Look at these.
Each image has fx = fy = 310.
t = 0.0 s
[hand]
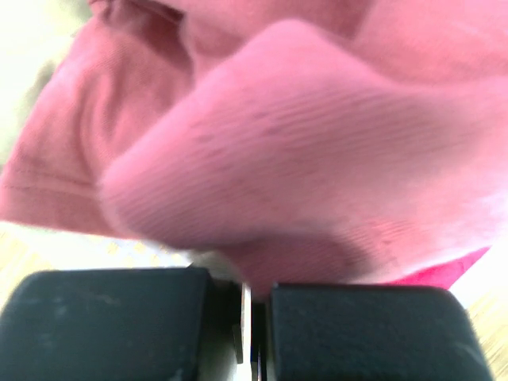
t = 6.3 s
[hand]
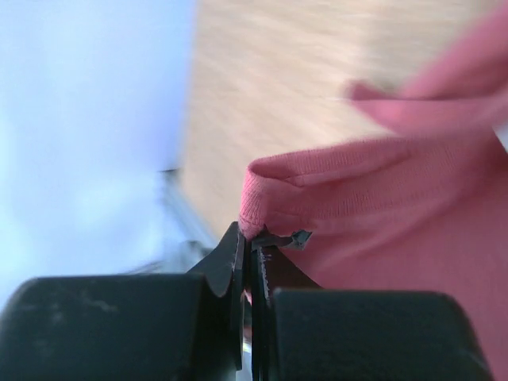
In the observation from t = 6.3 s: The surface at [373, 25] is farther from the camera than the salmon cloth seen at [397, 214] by 2.6 inches.
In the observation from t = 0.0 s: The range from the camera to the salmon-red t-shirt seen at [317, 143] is 2.8 inches.
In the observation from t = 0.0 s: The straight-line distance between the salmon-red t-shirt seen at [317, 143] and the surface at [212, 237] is 1.3 inches.
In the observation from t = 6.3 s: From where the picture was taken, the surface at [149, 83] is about 20.4 inches away.
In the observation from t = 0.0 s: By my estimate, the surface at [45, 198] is 4.7 inches from the camera.
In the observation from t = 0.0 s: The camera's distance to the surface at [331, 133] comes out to 2.8 inches.
